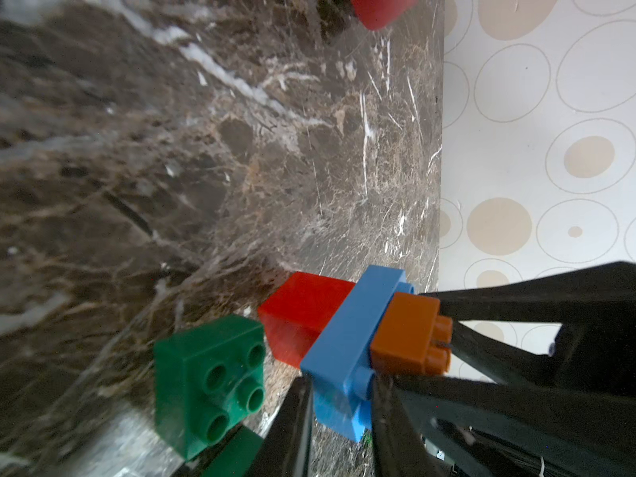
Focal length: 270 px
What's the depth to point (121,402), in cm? 8.9 cm, roughly.
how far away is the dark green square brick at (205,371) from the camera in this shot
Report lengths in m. The camera is 0.086 m from the dark green square brick at (205,371).
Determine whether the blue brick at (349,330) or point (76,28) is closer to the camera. Point (76,28) is nearer the lens.
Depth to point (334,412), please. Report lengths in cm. Depth: 9.5 cm.
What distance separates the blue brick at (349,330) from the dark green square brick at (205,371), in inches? approx 2.0 in
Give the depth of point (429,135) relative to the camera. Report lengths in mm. Somewhere near 364 mm.
